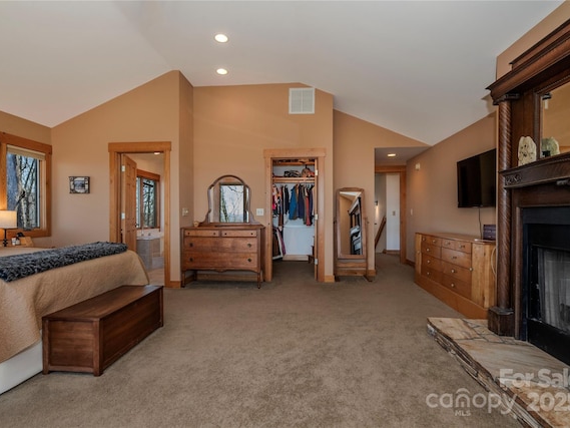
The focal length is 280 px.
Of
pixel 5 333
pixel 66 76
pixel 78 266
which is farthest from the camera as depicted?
pixel 66 76

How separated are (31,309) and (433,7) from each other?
12.0 feet

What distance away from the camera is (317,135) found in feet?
14.5

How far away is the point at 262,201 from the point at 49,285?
297 cm

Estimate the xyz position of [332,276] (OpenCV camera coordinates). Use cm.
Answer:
(74, 98, 437)

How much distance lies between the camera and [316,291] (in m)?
3.84

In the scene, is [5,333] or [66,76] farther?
[66,76]

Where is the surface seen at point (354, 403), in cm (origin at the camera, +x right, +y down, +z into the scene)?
(39, 107, 157)

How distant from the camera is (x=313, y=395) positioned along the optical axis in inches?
64.5

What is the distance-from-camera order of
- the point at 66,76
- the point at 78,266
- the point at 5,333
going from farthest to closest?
the point at 66,76 → the point at 78,266 → the point at 5,333

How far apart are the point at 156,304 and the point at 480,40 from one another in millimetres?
3695

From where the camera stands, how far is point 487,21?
2215 mm

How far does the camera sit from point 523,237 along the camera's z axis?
2.00 metres

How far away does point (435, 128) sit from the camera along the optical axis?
4.31 metres

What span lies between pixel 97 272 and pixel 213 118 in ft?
9.94

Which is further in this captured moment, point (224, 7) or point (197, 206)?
point (197, 206)

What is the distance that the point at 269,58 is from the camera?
3.72 meters

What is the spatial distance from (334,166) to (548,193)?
3.40m

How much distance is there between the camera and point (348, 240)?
4760mm

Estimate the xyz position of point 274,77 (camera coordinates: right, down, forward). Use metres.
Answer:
(-0.15, -2.10, 4.26)

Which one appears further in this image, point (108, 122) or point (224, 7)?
point (108, 122)

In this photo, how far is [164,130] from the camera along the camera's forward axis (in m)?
4.12

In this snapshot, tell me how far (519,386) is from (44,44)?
5188 mm
